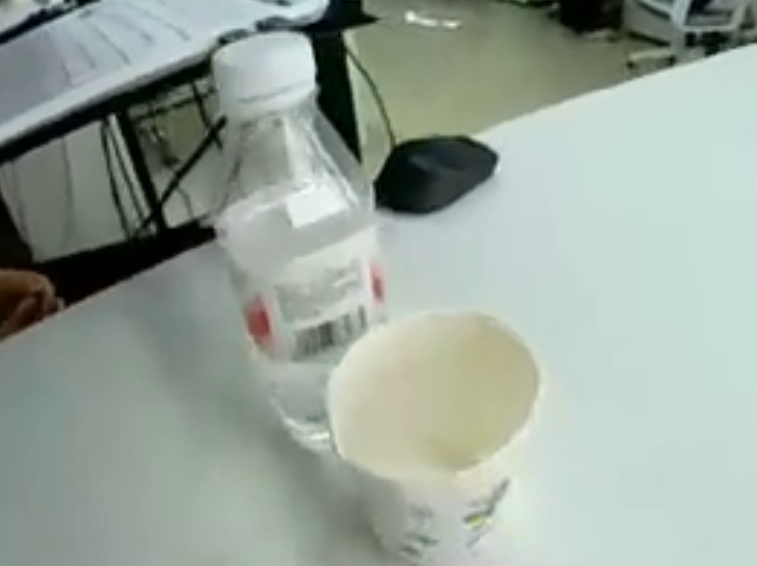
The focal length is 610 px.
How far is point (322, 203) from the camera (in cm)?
19.9
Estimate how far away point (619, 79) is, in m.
2.50
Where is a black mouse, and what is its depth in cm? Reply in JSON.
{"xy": [431, 171], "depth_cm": 40.5}
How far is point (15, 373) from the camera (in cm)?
34.6
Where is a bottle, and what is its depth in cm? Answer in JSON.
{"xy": [296, 218], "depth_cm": 19.6}
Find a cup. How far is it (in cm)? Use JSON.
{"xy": [431, 402], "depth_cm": 22.4}
